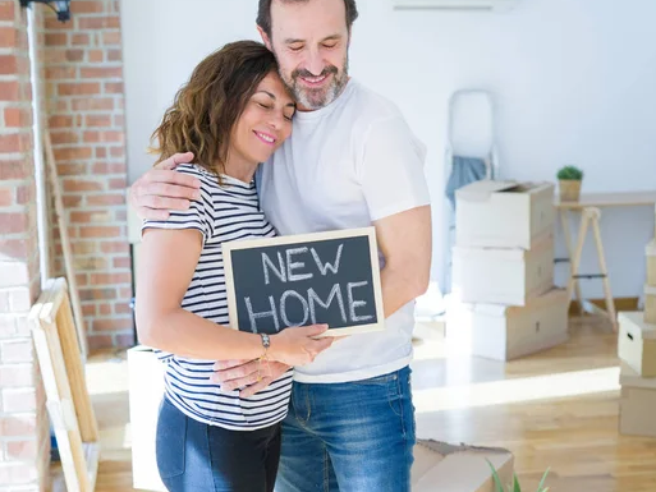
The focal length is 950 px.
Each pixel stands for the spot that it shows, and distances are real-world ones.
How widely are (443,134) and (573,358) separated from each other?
64.6 inches

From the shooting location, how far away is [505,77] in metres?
5.81

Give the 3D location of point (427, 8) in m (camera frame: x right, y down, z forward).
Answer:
(0.60, -1.43, 5.67)

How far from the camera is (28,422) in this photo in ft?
9.39

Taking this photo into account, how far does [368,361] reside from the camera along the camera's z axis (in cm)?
171

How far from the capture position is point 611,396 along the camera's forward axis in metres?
4.37

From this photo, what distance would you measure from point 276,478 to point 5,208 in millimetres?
1342

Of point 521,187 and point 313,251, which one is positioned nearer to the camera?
point 313,251

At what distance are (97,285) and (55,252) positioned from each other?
0.29 meters

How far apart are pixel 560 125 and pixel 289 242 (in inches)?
181

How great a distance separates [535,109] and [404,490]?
176 inches

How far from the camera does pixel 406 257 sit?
5.44ft

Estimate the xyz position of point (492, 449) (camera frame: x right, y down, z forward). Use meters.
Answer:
(0.47, 0.58, 2.69)

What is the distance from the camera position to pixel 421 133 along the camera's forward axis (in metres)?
5.81

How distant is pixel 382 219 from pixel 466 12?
4.37 meters

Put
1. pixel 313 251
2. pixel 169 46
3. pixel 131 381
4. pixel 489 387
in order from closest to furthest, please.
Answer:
pixel 313 251, pixel 131 381, pixel 489 387, pixel 169 46

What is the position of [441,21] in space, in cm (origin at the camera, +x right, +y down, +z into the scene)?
(69, -136, 572)

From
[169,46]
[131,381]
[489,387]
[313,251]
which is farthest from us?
[169,46]

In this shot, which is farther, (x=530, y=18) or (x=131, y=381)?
(x=530, y=18)

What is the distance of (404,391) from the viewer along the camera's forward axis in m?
1.75

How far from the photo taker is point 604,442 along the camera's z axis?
3814 millimetres

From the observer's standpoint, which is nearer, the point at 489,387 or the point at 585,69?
the point at 489,387

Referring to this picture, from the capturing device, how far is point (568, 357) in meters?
5.00
